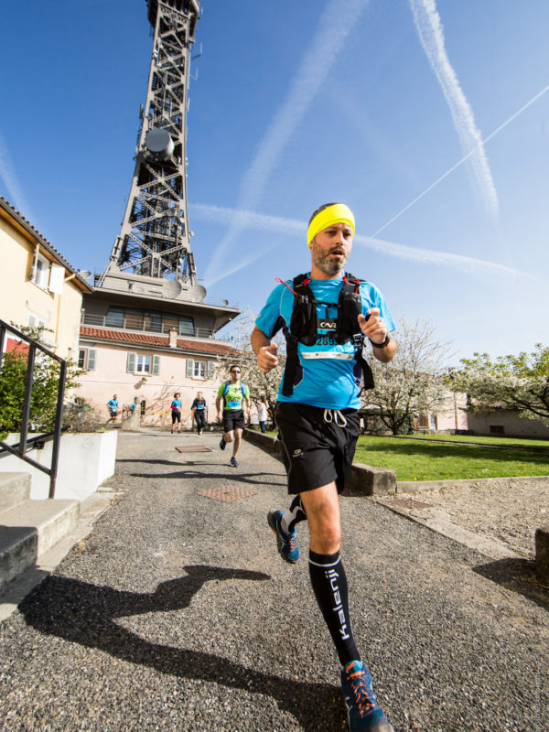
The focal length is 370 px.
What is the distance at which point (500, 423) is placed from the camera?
38625mm

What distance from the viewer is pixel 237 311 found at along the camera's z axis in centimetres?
3859

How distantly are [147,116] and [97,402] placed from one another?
4017 centimetres

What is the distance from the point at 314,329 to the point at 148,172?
176 ft

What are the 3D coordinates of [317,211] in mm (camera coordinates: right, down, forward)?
(265, -941, 2246)

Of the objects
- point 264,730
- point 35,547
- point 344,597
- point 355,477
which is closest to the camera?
point 264,730

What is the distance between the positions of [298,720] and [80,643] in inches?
44.2

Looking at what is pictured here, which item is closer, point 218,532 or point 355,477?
point 218,532

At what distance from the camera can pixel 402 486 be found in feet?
18.0

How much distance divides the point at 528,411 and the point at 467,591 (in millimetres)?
12528

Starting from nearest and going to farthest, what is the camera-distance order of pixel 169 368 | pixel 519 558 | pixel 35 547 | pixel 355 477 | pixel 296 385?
1. pixel 296 385
2. pixel 35 547
3. pixel 519 558
4. pixel 355 477
5. pixel 169 368

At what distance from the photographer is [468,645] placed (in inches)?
74.9

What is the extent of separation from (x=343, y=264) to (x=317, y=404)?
86cm

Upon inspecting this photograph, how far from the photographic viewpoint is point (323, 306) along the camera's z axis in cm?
213

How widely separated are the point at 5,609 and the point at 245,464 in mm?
6186

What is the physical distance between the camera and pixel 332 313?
2.13m

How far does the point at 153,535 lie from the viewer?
3.40 metres

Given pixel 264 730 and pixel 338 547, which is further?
pixel 338 547

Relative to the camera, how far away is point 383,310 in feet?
7.69

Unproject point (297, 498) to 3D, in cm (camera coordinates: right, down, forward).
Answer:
(15, 83, 230)

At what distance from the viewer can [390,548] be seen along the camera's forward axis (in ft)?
10.7

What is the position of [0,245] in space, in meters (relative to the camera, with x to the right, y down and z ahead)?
(-9.51, -4.18, 12.77)
